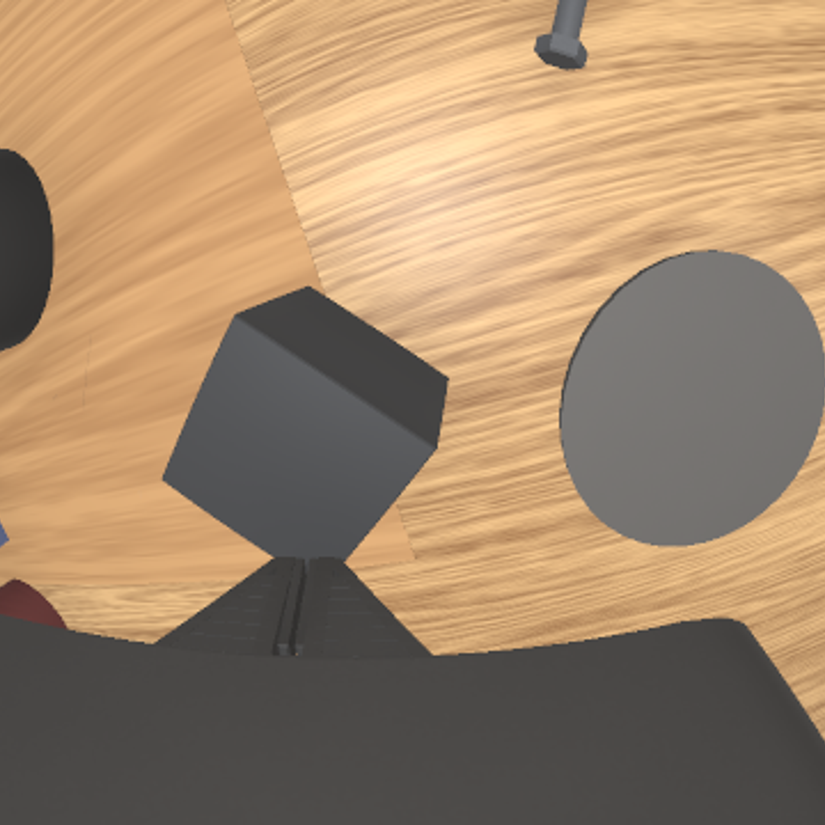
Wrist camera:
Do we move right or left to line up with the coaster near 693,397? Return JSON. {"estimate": "right"}
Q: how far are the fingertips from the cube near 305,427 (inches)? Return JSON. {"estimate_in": 1.3}
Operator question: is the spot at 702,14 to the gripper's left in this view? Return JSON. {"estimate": false}
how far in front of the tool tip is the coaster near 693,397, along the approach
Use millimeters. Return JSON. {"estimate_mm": 34}
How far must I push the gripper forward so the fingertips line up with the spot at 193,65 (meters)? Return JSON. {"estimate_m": 0.069}
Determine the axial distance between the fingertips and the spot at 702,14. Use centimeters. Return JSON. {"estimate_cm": 3.9}
